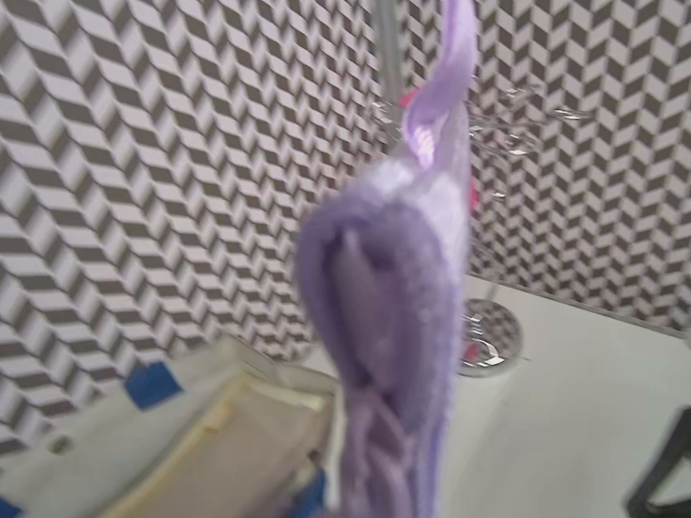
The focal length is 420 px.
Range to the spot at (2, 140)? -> Around 36.0 cm.
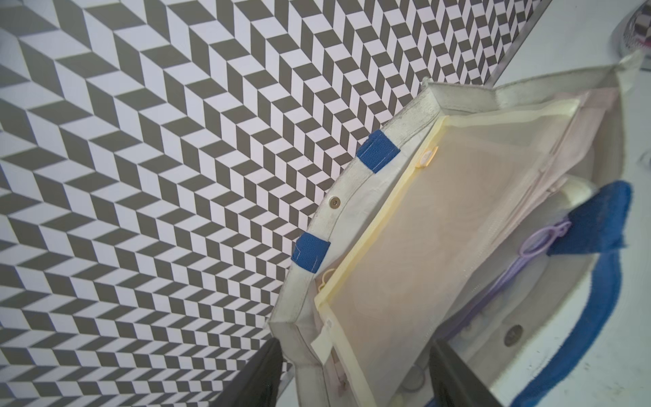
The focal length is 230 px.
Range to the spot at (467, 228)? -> Around 15.5 cm.
